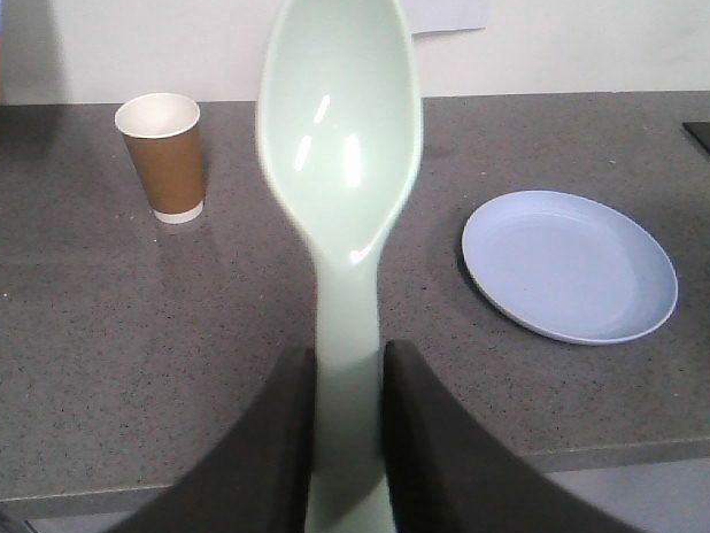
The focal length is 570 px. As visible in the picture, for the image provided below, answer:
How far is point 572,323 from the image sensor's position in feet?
1.914

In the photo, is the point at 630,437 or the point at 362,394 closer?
the point at 362,394

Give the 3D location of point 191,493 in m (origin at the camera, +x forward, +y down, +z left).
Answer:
(0.069, 0.027, 0.019)

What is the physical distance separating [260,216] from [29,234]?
26.2 cm

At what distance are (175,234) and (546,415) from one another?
0.438m

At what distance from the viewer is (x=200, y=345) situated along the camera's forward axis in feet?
1.815

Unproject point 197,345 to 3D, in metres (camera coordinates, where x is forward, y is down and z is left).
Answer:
(0.553, 0.076, 0.153)

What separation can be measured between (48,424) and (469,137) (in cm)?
63.2

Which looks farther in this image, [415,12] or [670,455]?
[415,12]

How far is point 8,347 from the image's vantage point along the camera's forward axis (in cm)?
54.1

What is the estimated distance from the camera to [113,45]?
785mm

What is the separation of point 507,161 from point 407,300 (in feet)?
0.986

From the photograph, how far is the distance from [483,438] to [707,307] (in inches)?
25.32

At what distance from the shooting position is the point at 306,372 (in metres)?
0.102

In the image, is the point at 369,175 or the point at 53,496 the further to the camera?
the point at 53,496

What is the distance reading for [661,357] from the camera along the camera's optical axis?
570 millimetres

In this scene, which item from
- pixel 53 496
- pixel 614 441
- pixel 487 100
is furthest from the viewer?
pixel 487 100

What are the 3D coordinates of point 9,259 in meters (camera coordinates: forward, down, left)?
(0.619, -0.008, 0.378)

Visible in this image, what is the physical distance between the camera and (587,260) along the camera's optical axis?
649mm

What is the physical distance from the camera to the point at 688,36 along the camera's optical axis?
879 mm

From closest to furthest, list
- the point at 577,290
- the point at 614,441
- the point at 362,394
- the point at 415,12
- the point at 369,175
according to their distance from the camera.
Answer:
the point at 362,394 < the point at 369,175 < the point at 614,441 < the point at 577,290 < the point at 415,12

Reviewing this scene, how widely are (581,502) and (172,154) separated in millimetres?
583

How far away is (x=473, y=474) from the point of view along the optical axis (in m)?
0.074
